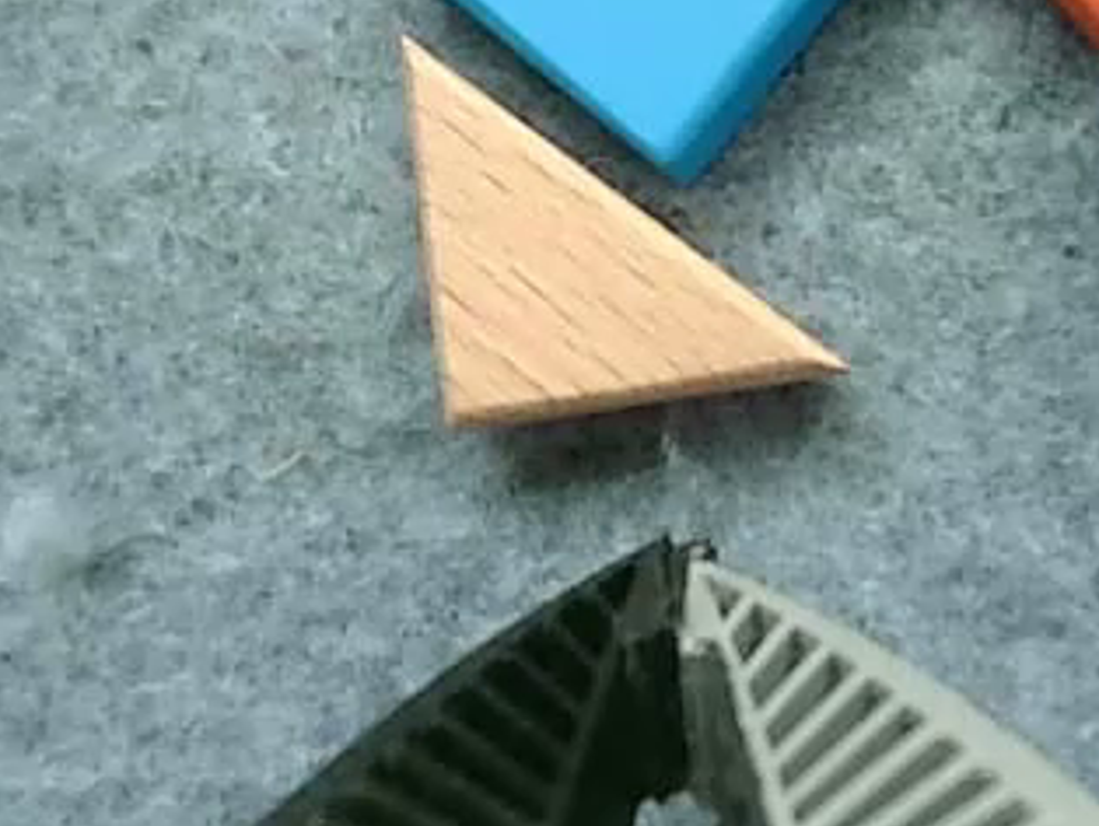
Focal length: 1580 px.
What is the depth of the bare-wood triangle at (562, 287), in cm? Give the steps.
Actual size ~ 2.4 cm
Opposite edges: (464, 422), (629, 197)
Size in the image = sqrt((629 - 464)**2 + (422 - 197)**2) = 279 px
Distance = focal length * actual size / size in the image = 1580 * 2.4 / 279 = 13.6 cm
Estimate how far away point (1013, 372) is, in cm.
13.6
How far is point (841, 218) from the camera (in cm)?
14.0
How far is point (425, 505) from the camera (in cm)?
14.4
